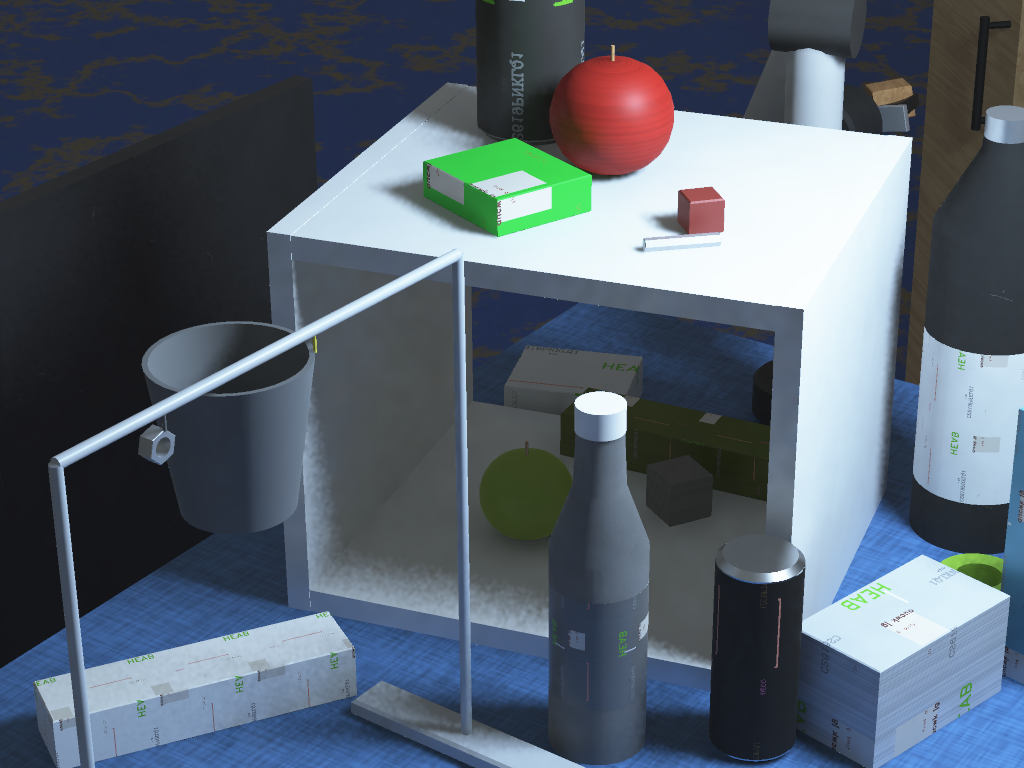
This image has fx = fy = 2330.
Operator: Checking: how far is the block at x=679, y=490 from my camera right now?
Robot: approx. 1.63 metres
Operator: Checking: how far is the spot at x=694, y=79 from my camera right now?
Robot: approx. 4.73 metres
Operator: Checking: how far is the can at x=756, y=647 from my camera right now?
Robot: approx. 1.37 metres
